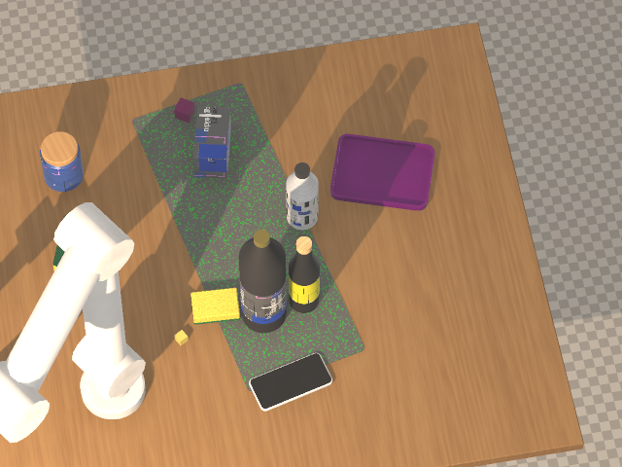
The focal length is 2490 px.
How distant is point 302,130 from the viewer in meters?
5.06

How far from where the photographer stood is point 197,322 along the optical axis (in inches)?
190.56

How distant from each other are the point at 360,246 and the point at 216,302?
12.40 inches

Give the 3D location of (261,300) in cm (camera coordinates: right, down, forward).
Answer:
(-9.3, 12.6, 471.6)

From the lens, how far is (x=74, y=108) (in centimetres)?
508.5

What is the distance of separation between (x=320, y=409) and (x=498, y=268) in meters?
0.47

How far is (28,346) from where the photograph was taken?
415.8 centimetres

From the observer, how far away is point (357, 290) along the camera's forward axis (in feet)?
16.03

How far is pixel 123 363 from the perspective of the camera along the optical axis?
15.133 ft

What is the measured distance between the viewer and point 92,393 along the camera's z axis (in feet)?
15.55

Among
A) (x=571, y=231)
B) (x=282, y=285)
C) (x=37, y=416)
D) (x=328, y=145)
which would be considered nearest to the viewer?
(x=37, y=416)

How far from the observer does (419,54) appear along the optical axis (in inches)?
202.73

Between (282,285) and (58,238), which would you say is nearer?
(58,238)

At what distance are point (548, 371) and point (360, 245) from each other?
1.487ft

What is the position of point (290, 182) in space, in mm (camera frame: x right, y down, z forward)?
(-41, -99, 4835)

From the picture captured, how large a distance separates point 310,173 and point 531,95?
140.3 cm

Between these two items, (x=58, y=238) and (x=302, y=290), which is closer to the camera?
(x=58, y=238)
